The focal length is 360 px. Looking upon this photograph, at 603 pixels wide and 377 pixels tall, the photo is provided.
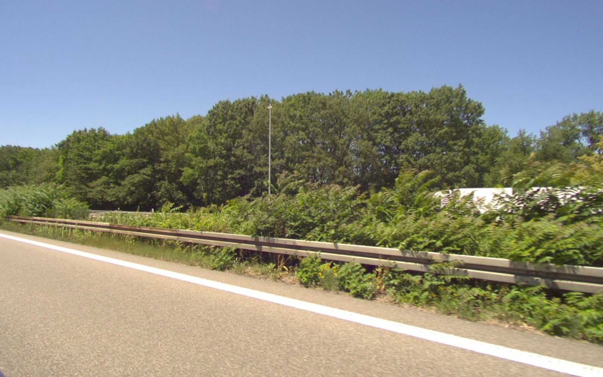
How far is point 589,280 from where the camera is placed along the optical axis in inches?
175

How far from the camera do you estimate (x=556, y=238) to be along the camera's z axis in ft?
15.5

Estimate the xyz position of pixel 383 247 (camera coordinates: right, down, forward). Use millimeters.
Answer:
(1394, 983, 6259)

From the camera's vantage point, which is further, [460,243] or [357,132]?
[357,132]

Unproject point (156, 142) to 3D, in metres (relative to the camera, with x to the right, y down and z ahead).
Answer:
(-28.58, -8.73, 70.26)

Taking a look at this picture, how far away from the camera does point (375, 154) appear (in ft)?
184

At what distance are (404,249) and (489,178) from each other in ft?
243

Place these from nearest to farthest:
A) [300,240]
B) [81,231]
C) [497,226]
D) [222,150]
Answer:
1. [497,226]
2. [300,240]
3. [81,231]
4. [222,150]

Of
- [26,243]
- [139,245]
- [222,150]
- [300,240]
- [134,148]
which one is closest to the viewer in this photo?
[300,240]

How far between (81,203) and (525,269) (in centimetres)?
1751

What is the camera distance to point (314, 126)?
6592 centimetres

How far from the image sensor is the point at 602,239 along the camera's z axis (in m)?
4.56

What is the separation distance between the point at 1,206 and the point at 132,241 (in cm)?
1348

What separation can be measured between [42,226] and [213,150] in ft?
153

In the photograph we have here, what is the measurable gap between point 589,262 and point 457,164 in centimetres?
5551

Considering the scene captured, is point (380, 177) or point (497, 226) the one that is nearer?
point (497, 226)

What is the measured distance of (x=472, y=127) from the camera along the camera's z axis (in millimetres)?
58805

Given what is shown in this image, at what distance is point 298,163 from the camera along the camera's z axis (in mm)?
65176

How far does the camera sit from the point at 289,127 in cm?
6990

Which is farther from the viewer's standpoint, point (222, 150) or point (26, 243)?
point (222, 150)

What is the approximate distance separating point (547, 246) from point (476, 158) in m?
59.5

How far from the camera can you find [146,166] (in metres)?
73.5

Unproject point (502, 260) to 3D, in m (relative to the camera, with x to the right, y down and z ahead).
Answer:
(2.62, 0.91, 4.88)
